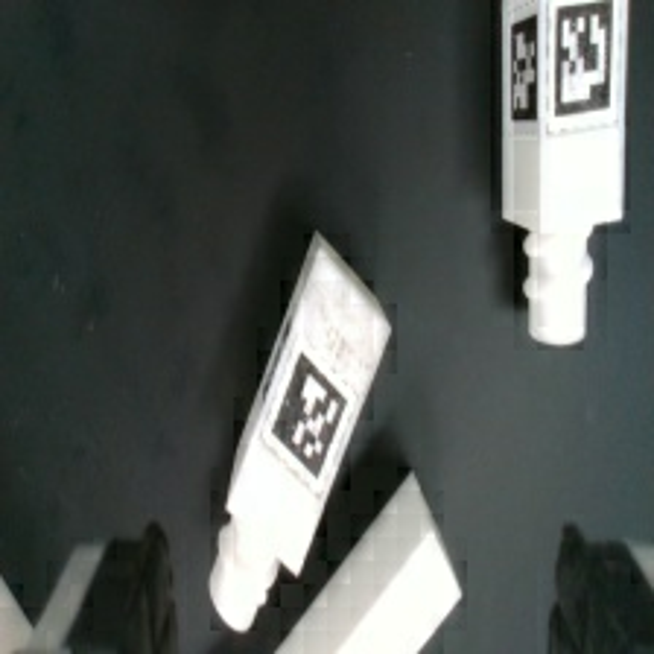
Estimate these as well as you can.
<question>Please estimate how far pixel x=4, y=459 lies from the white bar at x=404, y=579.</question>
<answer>0.159 m</answer>
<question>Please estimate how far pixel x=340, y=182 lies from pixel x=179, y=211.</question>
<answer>0.062 m</answer>
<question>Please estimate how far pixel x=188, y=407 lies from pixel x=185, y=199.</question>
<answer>0.047 m</answer>
